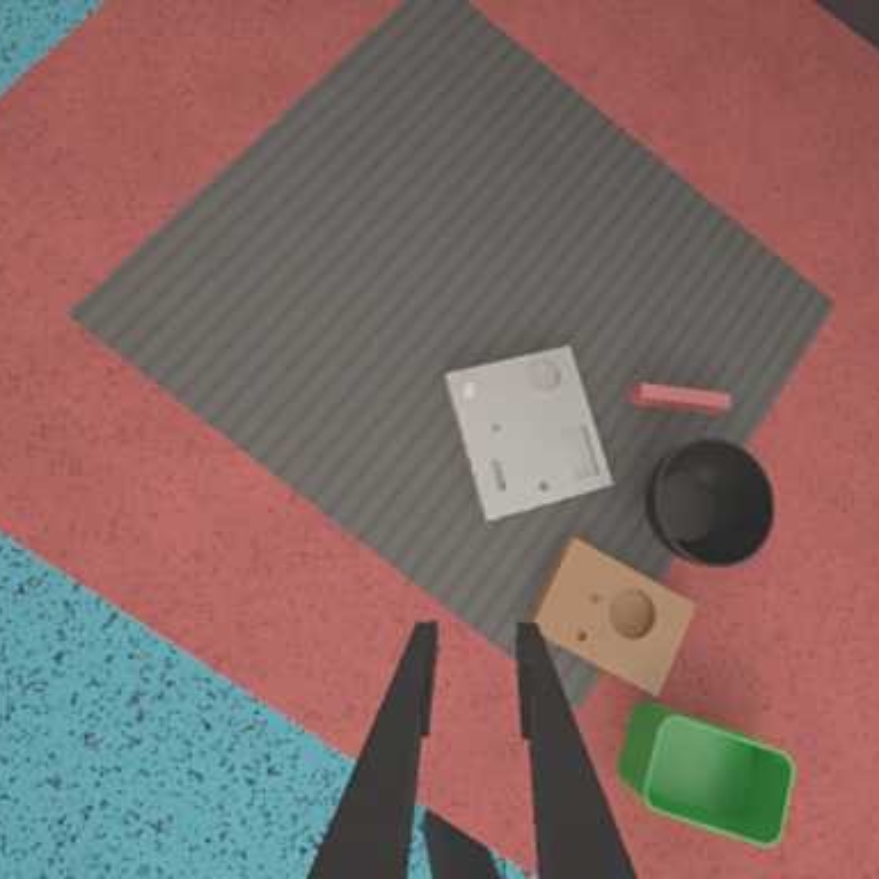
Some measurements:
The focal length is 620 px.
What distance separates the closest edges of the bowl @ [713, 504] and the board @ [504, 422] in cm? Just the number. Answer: 2.2
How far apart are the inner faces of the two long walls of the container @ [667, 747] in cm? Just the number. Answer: 5.3
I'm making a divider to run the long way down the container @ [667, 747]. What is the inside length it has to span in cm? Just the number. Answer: 9.3
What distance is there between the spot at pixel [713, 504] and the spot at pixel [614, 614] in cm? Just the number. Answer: 11.2
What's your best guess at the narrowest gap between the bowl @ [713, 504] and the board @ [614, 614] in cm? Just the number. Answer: 2.3
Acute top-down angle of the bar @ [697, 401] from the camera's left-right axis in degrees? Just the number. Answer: 5
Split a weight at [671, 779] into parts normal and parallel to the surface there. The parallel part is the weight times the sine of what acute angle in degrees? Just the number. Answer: 0
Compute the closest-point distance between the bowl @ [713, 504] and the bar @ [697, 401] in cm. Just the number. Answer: 3.3
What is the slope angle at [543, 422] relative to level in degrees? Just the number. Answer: 0
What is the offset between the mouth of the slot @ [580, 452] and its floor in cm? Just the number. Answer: 0.5
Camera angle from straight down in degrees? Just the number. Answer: 12
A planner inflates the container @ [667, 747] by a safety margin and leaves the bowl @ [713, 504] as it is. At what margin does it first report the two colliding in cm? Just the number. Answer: 9.6
